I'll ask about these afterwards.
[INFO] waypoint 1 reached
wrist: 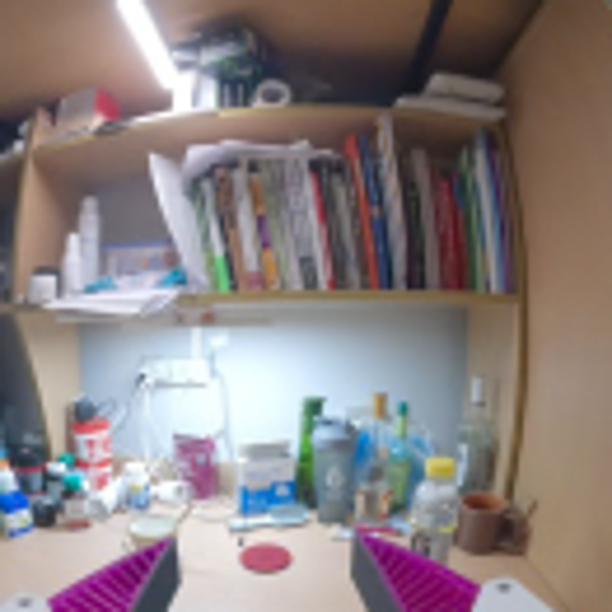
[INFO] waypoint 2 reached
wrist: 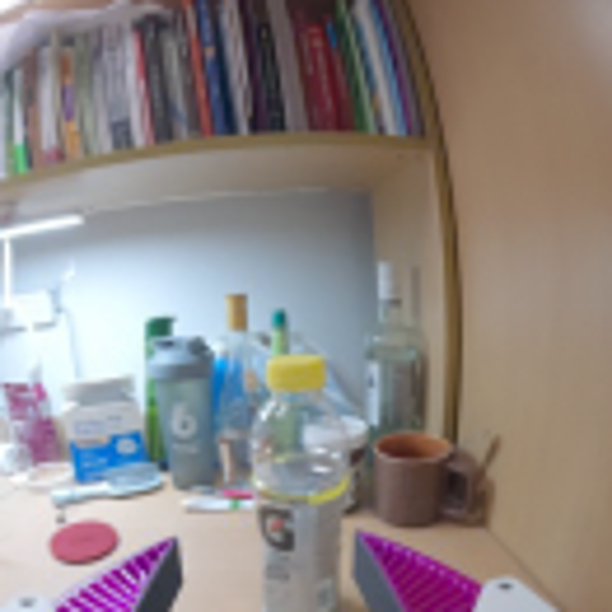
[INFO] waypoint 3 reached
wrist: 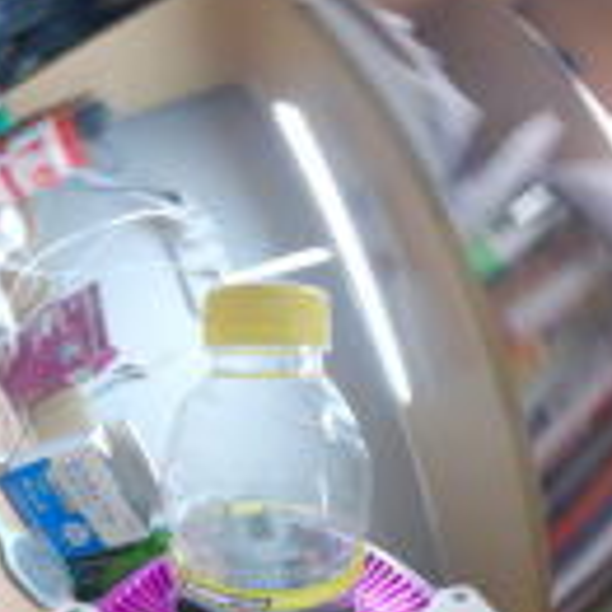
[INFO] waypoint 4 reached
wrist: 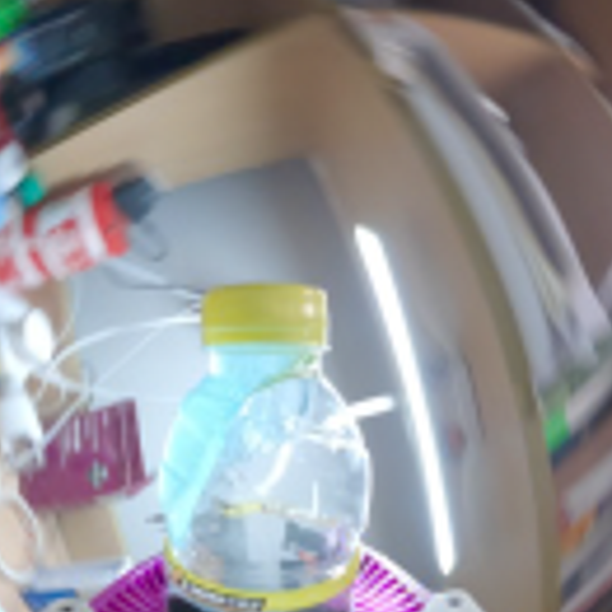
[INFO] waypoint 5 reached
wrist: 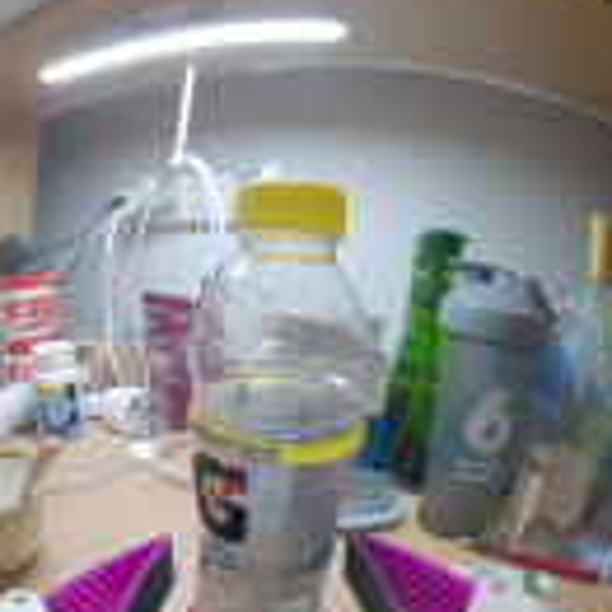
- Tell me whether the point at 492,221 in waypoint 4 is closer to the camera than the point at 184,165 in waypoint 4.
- yes
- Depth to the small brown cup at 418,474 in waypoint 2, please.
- From the lens, the small brown cup at 418,474 in waypoint 2 is about 17.0 inches away.
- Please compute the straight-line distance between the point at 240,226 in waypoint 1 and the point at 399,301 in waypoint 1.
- The straight-line distance between the point at 240,226 in waypoint 1 and the point at 399,301 in waypoint 1 is 12.9 inches.
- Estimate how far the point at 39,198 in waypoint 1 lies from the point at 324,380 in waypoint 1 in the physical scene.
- distance from the point at 324,380 in waypoint 1 to the point at 39,198 in waypoint 1 is roughly 33.7 inches
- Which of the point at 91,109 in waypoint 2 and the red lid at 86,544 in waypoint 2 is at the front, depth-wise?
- Between the red lid at 86,544 in waypoint 2 and the point at 91,109 in waypoint 2, the nearer to the camera turns out to be the red lid at 86,544 in waypoint 2.
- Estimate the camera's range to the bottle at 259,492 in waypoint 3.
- The camera is separated from the bottle at 259,492 in waypoint 3 by 3.1 inches.
